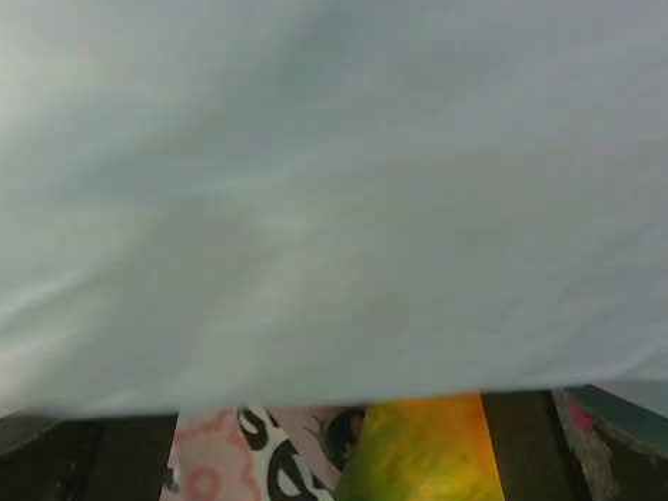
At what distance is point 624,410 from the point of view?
9.2 cm

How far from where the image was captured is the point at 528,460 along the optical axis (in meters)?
0.109

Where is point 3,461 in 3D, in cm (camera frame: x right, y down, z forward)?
(-4.2, 2.7, 7.0)

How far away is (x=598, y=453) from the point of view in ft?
0.265

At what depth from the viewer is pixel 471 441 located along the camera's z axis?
148mm

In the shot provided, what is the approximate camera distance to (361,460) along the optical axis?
157 mm

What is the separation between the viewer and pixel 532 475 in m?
0.107

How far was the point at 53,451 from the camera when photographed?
3.16 inches

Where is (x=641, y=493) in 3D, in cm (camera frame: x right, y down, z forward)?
(3.9, 3.1, 6.9)

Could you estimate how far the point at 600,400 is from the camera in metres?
0.096

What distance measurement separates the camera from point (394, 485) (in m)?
0.151

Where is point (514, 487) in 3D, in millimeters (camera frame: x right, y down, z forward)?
(39, 51, 119)
